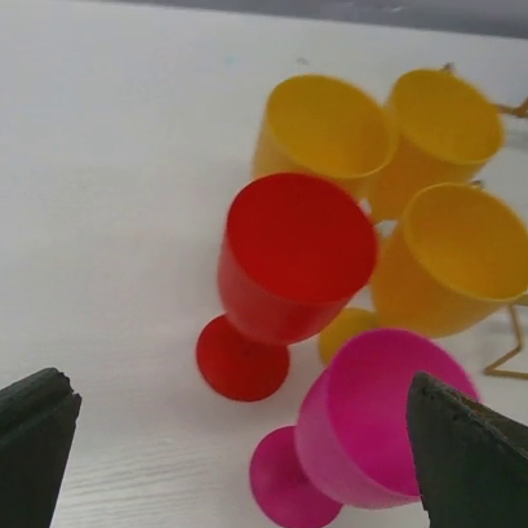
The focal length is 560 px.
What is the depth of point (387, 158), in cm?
33.3
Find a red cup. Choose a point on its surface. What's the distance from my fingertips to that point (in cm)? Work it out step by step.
Where the fingertips would meet: at (237, 378), depth: about 14.9 cm
Red cup: at (298, 244), depth: about 32.7 cm
Ahead = object depth - fingertip depth = 32.7 - 14.9 = 17.8 cm
Right of the fingertips: about 3.0 cm
Down from the fingertips: about -5.8 cm
Distance = sqrt(ahead^2 + right^2 + down^2) = sqrt(17.8^2 + 3.0^2 + (-5.8)^2) = 19.0 cm
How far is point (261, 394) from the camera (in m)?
0.423
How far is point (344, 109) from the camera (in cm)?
35.8
